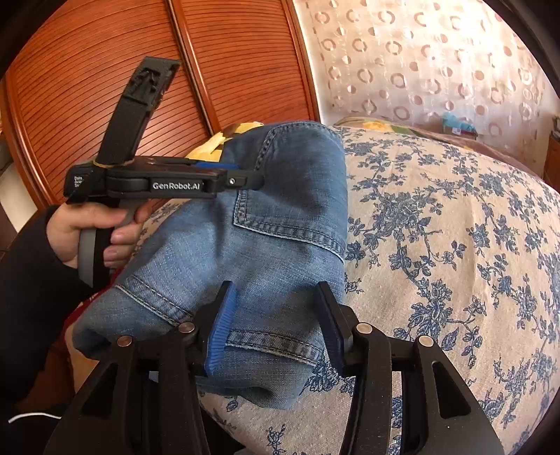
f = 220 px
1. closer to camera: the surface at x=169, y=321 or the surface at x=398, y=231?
The surface at x=169, y=321
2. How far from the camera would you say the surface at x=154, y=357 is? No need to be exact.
61 mm
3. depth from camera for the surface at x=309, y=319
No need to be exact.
108 mm
